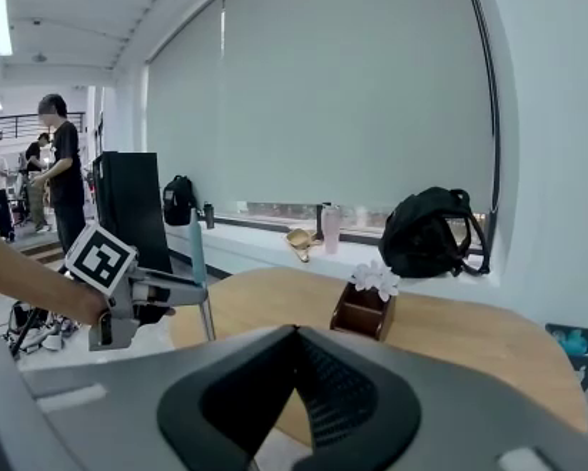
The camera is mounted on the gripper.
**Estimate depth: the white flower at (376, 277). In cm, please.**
46.0 centimetres.

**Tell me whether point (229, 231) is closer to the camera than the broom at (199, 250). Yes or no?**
No.

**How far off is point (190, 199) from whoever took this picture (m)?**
1.983 metres.

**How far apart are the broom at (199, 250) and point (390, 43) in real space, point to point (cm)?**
124.3 centimetres.

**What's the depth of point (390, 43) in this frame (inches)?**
31.0 inches.

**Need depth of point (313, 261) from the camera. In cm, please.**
110.9 centimetres.

